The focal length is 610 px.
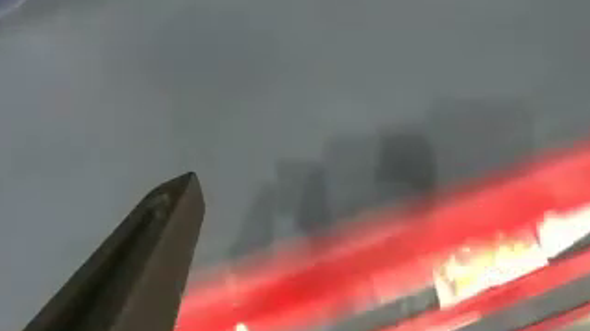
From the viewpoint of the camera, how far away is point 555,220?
0.806 feet

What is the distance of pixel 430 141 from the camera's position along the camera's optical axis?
24.4 centimetres

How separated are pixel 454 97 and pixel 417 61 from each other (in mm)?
23

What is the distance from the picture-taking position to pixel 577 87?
0.241 m

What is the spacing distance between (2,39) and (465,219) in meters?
0.223

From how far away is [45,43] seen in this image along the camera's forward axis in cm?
29.6

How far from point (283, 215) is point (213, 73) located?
0.243ft

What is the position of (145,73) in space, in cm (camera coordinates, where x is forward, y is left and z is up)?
(28.1, 6.3, 3.9)

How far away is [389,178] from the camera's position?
241 mm

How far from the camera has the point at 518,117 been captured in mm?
241

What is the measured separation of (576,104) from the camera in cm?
23.8

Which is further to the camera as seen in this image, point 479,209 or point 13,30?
point 13,30

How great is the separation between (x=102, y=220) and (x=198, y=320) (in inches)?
2.20

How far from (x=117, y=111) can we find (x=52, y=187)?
4.1cm

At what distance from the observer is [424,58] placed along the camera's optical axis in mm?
259

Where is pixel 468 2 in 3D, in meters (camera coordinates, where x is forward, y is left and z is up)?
(0.266, -0.078, 0.072)

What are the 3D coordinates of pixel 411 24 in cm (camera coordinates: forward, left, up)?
(26.7, -5.2, 6.2)

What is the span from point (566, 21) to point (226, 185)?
0.534ft

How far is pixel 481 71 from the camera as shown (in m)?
0.252
